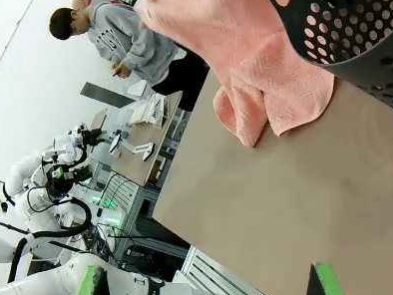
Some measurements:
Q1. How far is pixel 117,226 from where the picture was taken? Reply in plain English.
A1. 211.6 centimetres or so.

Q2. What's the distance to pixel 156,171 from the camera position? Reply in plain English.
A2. Somewhere near 208.5 centimetres.

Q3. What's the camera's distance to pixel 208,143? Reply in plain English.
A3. I'd say 102.8 centimetres.

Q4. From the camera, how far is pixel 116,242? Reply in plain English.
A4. It's about 208.4 centimetres away.

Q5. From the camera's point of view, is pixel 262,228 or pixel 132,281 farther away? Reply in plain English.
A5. Pixel 132,281 is further.

